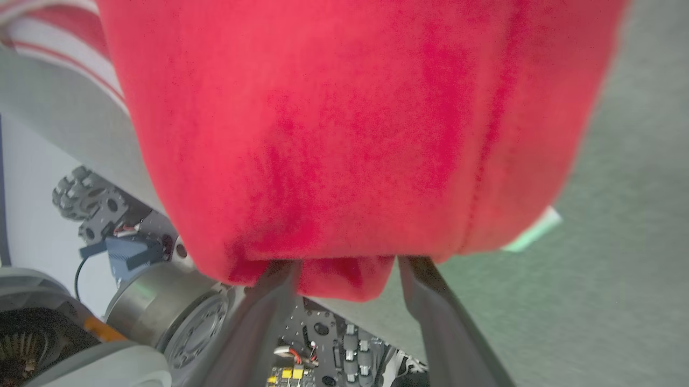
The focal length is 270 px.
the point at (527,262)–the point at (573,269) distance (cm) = 1.8
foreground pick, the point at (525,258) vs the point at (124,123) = point at (525,258)
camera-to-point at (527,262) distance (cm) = 11.5
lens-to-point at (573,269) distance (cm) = 11.0
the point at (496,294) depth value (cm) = 12.4
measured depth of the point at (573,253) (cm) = 10.8
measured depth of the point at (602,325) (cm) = 11.3
